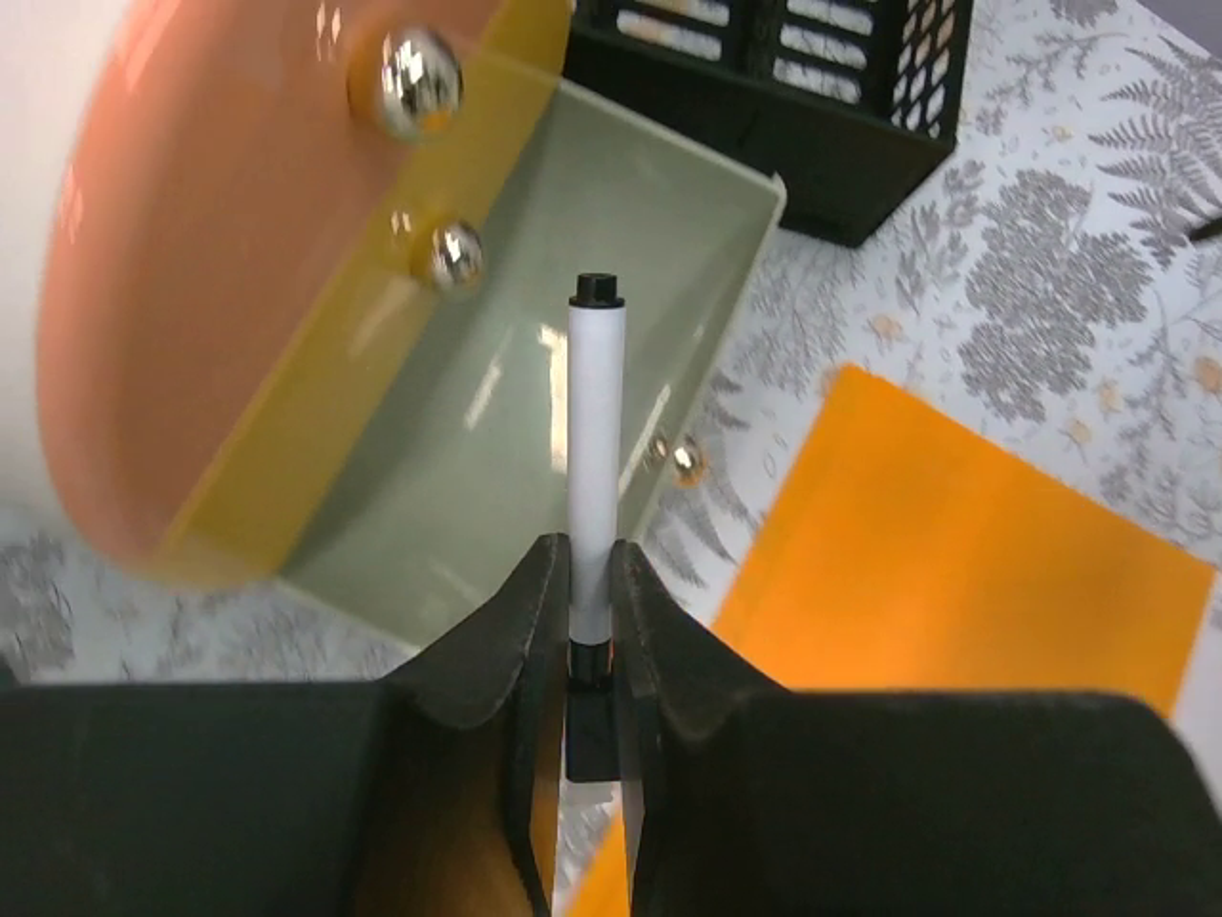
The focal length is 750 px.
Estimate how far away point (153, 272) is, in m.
0.118
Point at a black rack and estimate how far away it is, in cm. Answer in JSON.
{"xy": [833, 115], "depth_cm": 30.7}
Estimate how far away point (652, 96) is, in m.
0.324
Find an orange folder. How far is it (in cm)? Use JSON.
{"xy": [919, 558], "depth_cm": 36.0}
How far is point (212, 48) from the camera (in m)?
0.108
